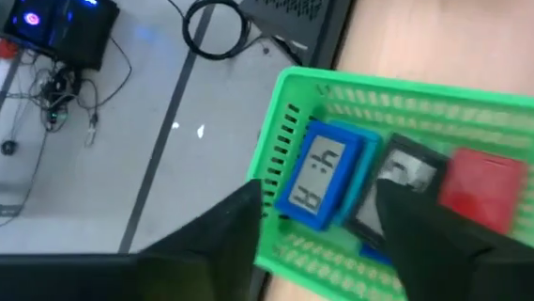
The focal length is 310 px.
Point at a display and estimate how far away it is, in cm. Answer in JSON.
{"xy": [311, 195], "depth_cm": 18.3}
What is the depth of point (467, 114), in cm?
14.9
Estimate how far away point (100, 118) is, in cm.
172.3
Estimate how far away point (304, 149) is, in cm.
19.2
